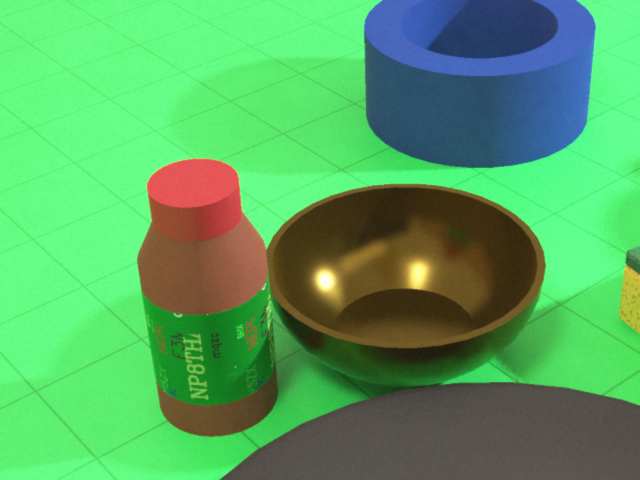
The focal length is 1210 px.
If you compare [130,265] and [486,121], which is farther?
[486,121]

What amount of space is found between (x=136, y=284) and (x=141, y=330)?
31 mm

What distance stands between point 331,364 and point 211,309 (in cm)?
5.3

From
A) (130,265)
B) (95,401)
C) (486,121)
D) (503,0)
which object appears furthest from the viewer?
(503,0)

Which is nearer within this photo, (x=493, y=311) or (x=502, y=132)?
(x=493, y=311)

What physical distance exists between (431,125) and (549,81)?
57mm

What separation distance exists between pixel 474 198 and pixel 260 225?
0.11 metres

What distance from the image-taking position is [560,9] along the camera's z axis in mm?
595

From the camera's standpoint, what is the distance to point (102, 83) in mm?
656

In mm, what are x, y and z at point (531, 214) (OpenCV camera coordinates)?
(93, -11, 534)

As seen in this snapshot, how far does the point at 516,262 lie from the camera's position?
462 millimetres

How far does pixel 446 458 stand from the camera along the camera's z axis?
39.6 centimetres

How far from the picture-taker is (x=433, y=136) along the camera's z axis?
0.56 meters

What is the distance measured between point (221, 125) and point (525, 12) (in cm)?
16.4

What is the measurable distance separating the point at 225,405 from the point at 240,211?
0.07 meters

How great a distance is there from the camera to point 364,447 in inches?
15.56

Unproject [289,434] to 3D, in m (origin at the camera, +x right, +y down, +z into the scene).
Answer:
(-0.010, 0.063, 0.393)

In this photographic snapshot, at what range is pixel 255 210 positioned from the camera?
21.51 inches

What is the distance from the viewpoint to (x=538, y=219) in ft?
1.74

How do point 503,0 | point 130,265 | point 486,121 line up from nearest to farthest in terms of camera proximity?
point 130,265 → point 486,121 → point 503,0

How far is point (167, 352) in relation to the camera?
0.41 metres

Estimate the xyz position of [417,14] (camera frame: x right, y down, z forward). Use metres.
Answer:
(0.049, -0.114, 0.611)

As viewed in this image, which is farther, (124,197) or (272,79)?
(272,79)
